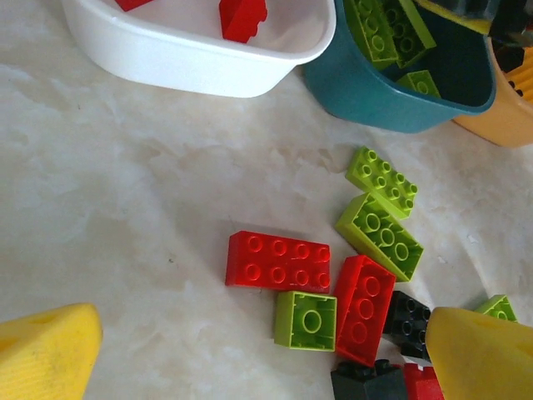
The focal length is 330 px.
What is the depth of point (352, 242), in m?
0.240
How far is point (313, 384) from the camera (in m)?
0.206
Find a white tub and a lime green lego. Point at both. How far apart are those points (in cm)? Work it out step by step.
White tub: pixel (167, 43), depth ≈ 16.0 cm
Lime green lego: pixel (306, 316), depth ≈ 19.8 cm
Offset across the image ≈ 16.4 cm
Depth offset = 19.8 - 16.0 = 3.8 cm
Total distance = sqrt(offset across the image^2 + depth offset^2) = sqrt(16.4^2 + 3.8^2) = 16.8 cm
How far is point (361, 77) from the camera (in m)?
0.216
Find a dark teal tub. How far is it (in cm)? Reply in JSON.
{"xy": [360, 93], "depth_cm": 23.1}
